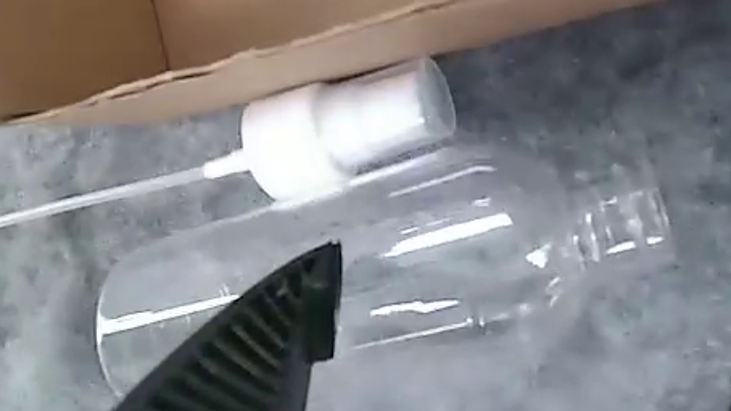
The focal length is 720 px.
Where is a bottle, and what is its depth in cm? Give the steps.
Location: (462, 242)
Edges: (368, 174), (387, 347)
Size in pixels = √((387 − 368)² + (347 − 174)²) = 174 px
True size ≈ 3.9 cm
Depth = focal length × true size ÷ size in pixels = 720 × 3.9 ÷ 174 = 16.1 cm
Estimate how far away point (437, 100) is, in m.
0.147
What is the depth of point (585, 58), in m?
0.142
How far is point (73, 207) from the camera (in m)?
0.190
